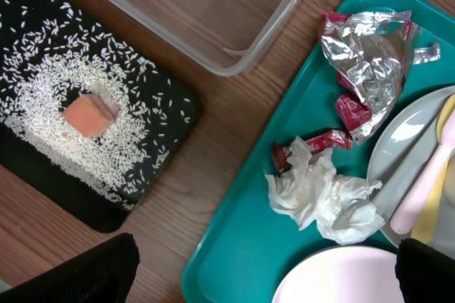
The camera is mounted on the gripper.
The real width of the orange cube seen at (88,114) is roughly 4.1 centimeters.
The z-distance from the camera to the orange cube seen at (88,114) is 28.2 centimeters.
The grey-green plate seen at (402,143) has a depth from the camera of 27.7 centimeters.
